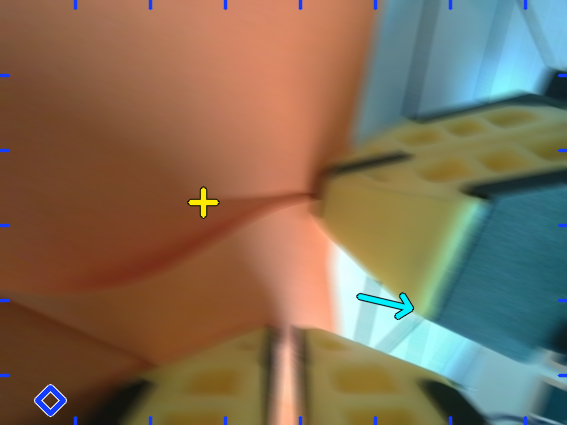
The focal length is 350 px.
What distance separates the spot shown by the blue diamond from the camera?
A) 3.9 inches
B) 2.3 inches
B) 2.3 inches
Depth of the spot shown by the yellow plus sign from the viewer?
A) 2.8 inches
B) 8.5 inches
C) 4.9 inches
A) 2.8 inches
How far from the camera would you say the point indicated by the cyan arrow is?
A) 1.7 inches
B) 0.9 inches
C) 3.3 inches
C) 3.3 inches
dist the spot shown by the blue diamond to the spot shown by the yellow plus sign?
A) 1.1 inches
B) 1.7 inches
B) 1.7 inches
